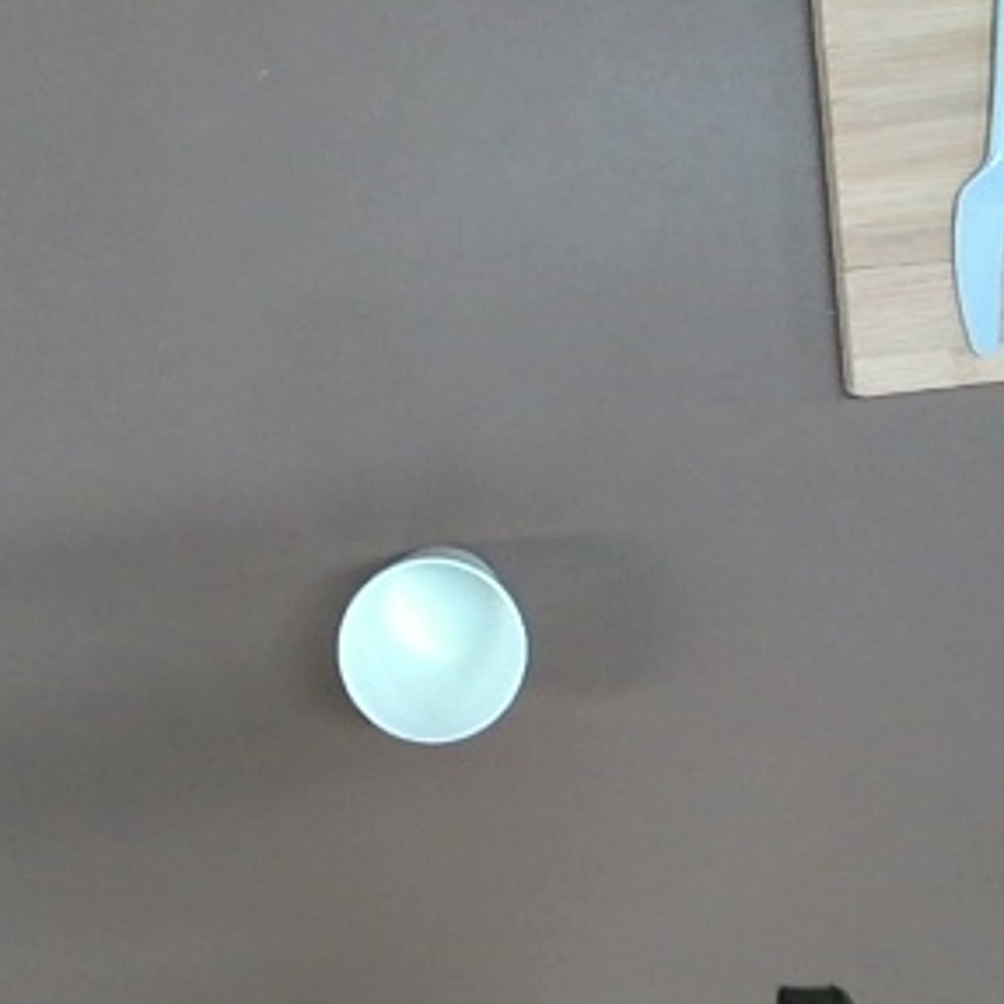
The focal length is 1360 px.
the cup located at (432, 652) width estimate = 7.5 cm.
